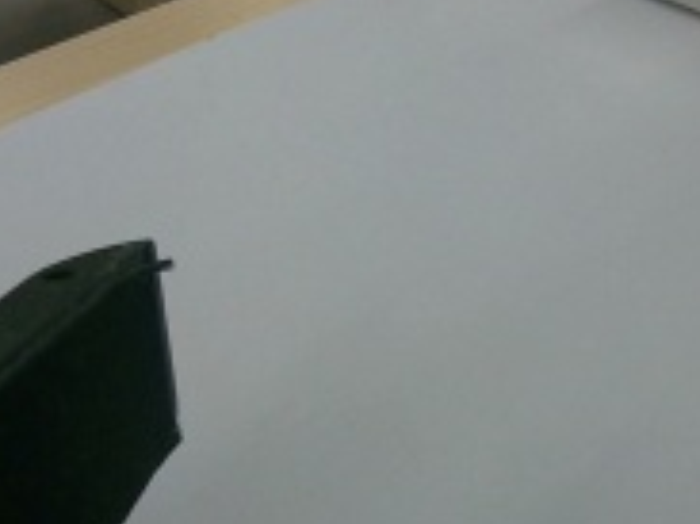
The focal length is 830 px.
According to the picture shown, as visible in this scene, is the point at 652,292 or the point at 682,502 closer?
the point at 682,502

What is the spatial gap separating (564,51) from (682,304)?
0.578ft

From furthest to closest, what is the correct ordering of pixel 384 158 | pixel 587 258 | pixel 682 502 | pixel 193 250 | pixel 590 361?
pixel 384 158
pixel 193 250
pixel 587 258
pixel 590 361
pixel 682 502

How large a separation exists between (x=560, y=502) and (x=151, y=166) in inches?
8.81

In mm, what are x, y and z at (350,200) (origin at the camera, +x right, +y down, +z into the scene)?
(1, -25, 333)

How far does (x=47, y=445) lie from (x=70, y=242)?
27.1 centimetres

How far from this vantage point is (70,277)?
8.5cm

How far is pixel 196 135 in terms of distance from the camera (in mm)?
378

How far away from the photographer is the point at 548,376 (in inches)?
10.17

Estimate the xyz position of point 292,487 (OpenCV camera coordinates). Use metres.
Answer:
(-0.015, 0.063, 0.243)

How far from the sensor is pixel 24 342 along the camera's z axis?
73 millimetres

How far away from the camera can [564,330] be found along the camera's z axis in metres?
0.27

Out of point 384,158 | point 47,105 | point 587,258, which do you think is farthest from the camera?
point 47,105

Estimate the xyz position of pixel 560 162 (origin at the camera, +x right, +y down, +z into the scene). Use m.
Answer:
(0.088, -0.041, 0.336)

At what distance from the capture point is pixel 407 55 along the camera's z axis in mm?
413

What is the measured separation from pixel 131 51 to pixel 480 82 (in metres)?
0.20

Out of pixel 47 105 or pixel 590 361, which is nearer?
pixel 590 361

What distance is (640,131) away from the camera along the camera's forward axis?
34.5 cm

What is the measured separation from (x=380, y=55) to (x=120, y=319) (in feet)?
1.15

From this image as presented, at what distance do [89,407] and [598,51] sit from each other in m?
0.37

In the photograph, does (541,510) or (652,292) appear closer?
(541,510)

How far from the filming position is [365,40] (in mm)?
428

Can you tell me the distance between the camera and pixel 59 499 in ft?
0.25
